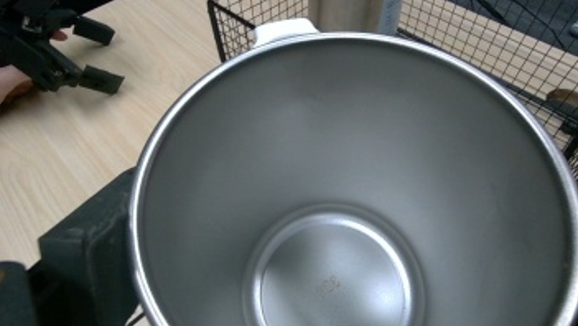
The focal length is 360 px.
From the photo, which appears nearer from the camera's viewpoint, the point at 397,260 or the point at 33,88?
the point at 397,260

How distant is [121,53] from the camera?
17.82 inches

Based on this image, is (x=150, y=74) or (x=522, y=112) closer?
(x=522, y=112)

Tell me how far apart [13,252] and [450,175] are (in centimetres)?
35.9

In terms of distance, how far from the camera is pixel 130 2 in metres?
0.518

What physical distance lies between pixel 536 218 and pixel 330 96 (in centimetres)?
5.4

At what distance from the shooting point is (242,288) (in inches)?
3.95

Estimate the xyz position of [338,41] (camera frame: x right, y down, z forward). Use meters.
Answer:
(0.012, -0.029, 0.083)

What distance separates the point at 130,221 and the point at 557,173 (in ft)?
0.266

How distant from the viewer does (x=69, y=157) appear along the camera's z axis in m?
0.365

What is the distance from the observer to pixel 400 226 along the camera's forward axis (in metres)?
0.102

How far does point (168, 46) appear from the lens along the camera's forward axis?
17.88 inches

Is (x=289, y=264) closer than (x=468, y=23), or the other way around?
(x=289, y=264)

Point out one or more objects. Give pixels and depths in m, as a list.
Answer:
- cup [359,193]: 0.108 m

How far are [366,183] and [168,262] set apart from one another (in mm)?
58

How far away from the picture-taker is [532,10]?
1.495 m

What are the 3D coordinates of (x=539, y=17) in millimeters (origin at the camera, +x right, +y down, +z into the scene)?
(1075, -626, 1461)

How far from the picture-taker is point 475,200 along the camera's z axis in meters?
0.085
